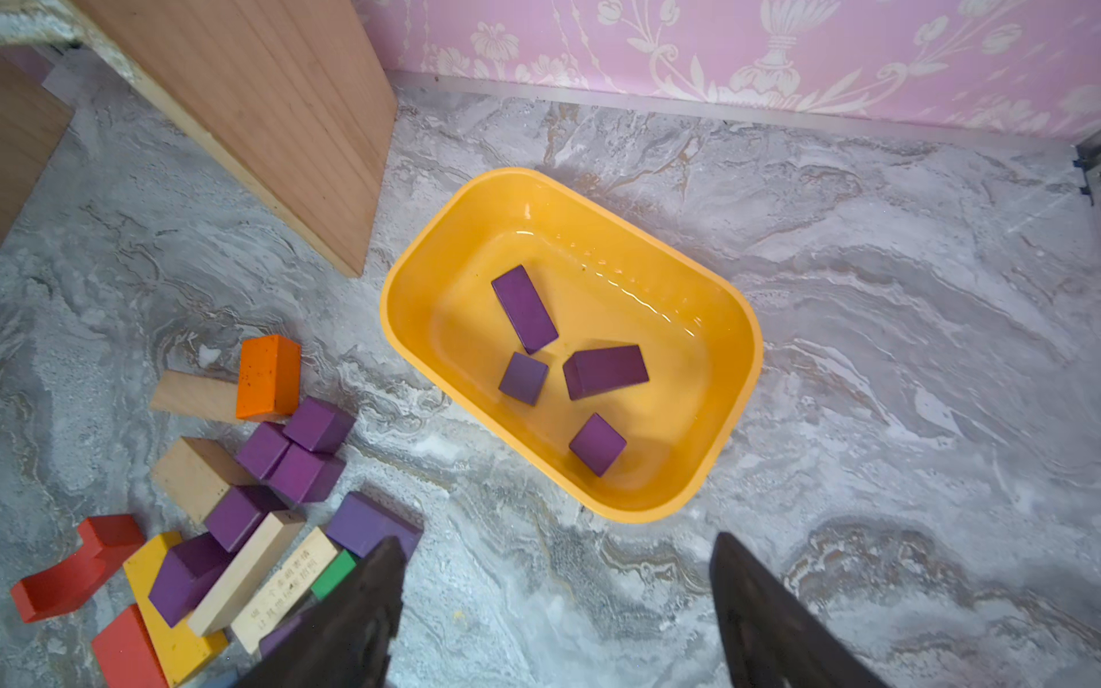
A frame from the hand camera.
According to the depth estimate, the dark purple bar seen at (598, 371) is 11.4 inches from the camera.
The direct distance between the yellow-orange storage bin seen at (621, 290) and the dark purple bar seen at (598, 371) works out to 3.0 inches.
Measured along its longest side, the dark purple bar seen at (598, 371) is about 2.5 inches.
